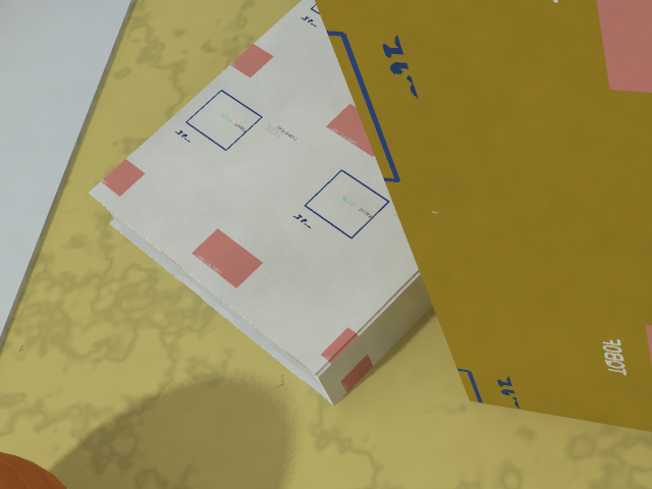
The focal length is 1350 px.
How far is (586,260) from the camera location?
0.329m

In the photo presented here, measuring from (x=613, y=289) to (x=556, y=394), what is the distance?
0.068m

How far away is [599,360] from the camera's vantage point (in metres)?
0.370

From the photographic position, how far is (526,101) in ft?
0.933

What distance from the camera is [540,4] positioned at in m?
0.258

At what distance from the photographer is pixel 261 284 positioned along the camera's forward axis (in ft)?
1.447

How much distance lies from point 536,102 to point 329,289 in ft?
0.530

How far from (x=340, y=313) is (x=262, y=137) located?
0.083 metres

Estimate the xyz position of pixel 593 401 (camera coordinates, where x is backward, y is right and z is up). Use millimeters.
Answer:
(-392, 78, -46)

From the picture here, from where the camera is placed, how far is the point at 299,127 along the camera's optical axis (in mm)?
476

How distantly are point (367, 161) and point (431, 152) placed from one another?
14.8 cm

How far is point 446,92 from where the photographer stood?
0.953ft

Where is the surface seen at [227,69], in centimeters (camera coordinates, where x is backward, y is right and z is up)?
(-50.2, -3.6, 6.5)

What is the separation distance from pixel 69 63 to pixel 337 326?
0.196 meters

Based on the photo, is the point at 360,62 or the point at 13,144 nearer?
the point at 360,62

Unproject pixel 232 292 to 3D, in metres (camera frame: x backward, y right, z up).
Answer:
(-0.442, -0.031, -0.016)

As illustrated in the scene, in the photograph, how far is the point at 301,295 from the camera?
434 mm

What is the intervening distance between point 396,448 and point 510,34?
183 mm

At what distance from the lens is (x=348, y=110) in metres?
0.474
